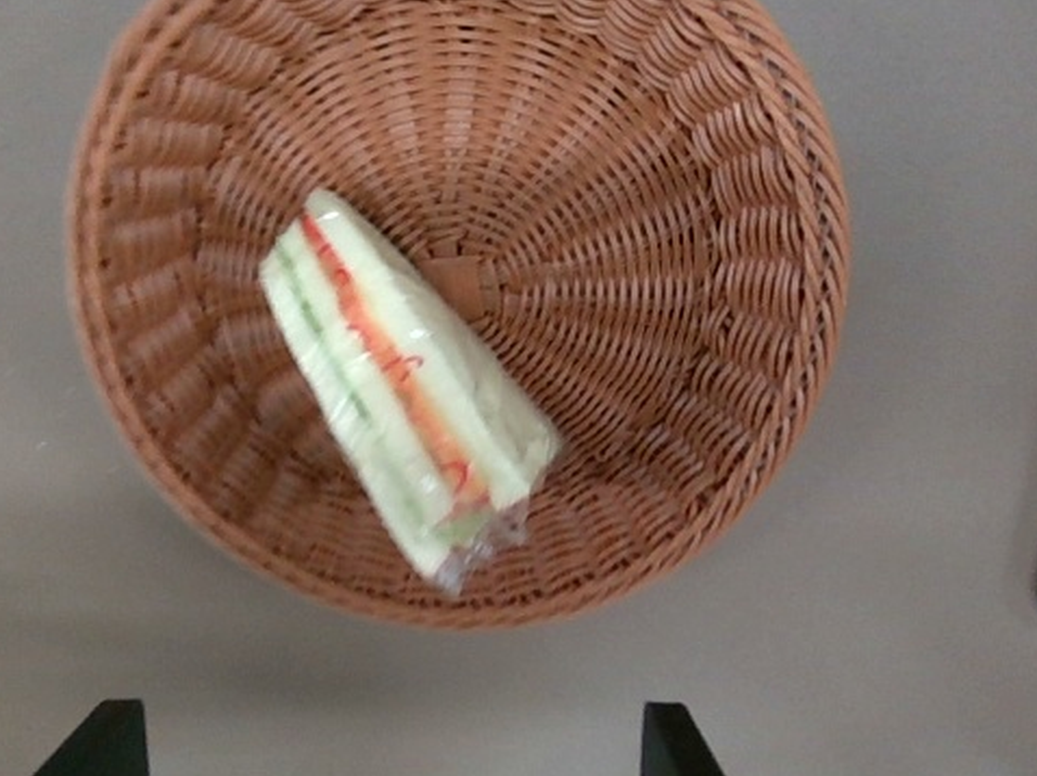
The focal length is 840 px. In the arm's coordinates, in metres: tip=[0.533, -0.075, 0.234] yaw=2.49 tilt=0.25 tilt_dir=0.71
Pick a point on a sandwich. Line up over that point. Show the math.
Sandwich: at (406, 408)
Where the gripper would land: (444, 451)
Gap right in the image ≈ -0.013 m
Gap up in the image ≈ 0.009 m
Image right, in the arm's axes = (cos(yaw), sin(yaw)) = (cos(2.49), sin(2.49)) = (-0.795, 0.606)
Image up, in the arm's axes = (-sin(yaw), cos(yaw)) = (-0.606, -0.795)
Move = gap right · image right + gap up · image up = -0.013 · (-0.795, 0.606) + 0.009 · (-0.606, -0.795) = (0.005, -0.015) m
Target = tip + move = (0.533, -0.075) + (0.005, -0.015) = (0.538, -0.090) m
Length of the move = √(0.005² + (-0.015)²) = 0.016 m
Lined up before the move (within 0.02 m)? 0.016 < 0.02, so yes
